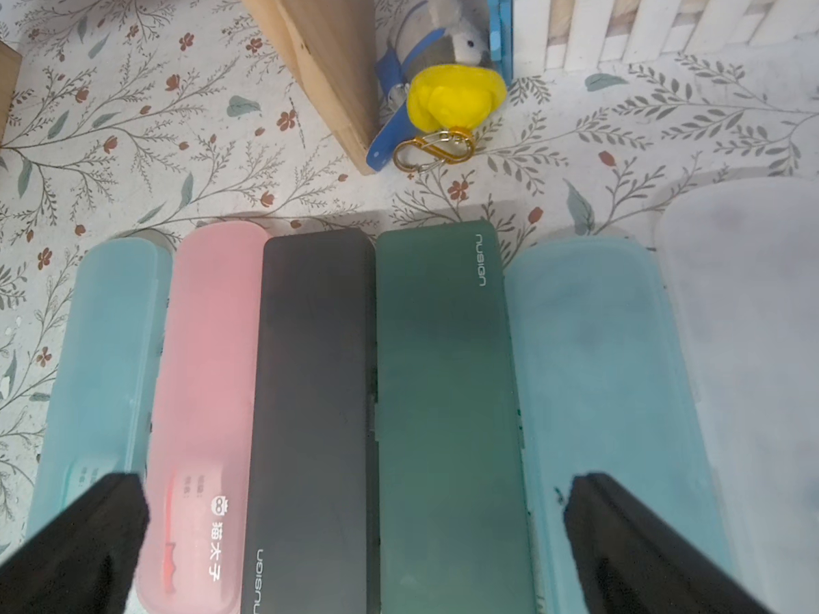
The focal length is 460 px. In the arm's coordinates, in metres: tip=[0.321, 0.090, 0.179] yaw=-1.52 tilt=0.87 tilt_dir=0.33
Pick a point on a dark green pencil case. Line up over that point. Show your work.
Dark green pencil case: at (448, 427)
Going straight down, the gripper lands at: (451, 460)
Gap right in the image ≈ -0.001 m
Gap up in the image ≈ 0.014 m
Image right, in the arm's axes = (cos(yaw), sin(yaw)) = (cos(-1.52), sin(-1.52)) = (0.051, -0.999)
Image up, in the arm's axes = (-sin(yaw), cos(yaw)) = (0.999, 0.051)
Move = gap right × image right + gap up × image up = -0.001 × (0.051, -0.999) + 0.014 × (0.999, 0.051) = (0.014, 0.002) m
Goal = tip + move = (0.321, 0.090) + (0.014, 0.002) = (0.335, 0.092) m
Distance to move = √(0.014² + 0.002²) = 0.014 m
Lined up before the move (within 0.02 m)? 0.014 < 0.02, so yes
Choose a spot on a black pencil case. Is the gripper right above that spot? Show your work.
Black pencil case: at (309, 434)
Going straight down, the gripper lands at: (451, 460)
Gap right in the image ≈ -0.076 m
Gap up in the image ≈ 0.010 m
Image right, in the arm's axes = (cos(yaw), sin(yaw)) = (cos(-1.52), sin(-1.52)) = (0.051, -0.999)
Image up, in the arm's axes = (-sin(yaw), cos(yaw)) = (0.999, 0.051)
Move = gap right × image right + gap up × image up = -0.076 × (0.051, -0.999) + 0.010 × (0.999, 0.051) = (0.006, 0.076) m
Goal = tip + move = (0.321, 0.090) + (0.006, 0.076) = (0.327, 0.166) m
Distance to move = √(0.006² + 0.076²) = 0.076 m
Lined up (within 0.02 m)? 0.076 ≥ 0.02, so no
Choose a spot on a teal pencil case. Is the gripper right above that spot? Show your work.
Teal pencil case: at (103, 372)
Going straight down, the gripper lands at: (451, 460)
Gap right in the image ≈ -0.238 m
Gap up in the image ≈ 0.045 m
Image right, in the arm's axes = (cos(yaw), sin(yaw)) = (cos(-1.52), sin(-1.52)) = (0.051, -0.999)
Image up, in the arm's axes = (-sin(yaw), cos(yaw)) = (0.999, 0.051)
Move = gap right × image right + gap up × image up = -0.238 × (0.051, -0.999) + 0.045 × (0.999, 0.051) = (0.033, 0.240) m
Goal = tip + move = (0.321, 0.090) + (0.033, 0.240) = (0.354, 0.330) m
Distance to move = √(0.033² + 0.240²) = 0.242 m
Lined up (within 0.02 m)? 0.242 ≥ 0.02, so no
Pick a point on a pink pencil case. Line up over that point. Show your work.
Pink pencil case: at (202, 407)
Going straight down, the gripper lands at: (451, 460)
Gap right in the image ≈ -0.157 m
Gap up in the image ≈ 0.024 m
Image right, in the arm's axes = (cos(yaw), sin(yaw)) = (cos(-1.52), sin(-1.52)) = (0.051, -0.999)
Image up, in the arm's axes = (-sin(yaw), cos(yaw)) = (0.999, 0.051)
Move = gap right × image right + gap up × image up = -0.157 × (0.051, -0.999) + 0.024 × (0.999, 0.051) = (0.016, 0.158) m
Goal = tip + move = (0.321, 0.090) + (0.016, 0.158) = (0.337, 0.248) m
Distance to move = √(0.016² + 0.158²) = 0.159 m
Lined up before the move (within 0.02 m)? 0.159 ≥ 0.02, so no
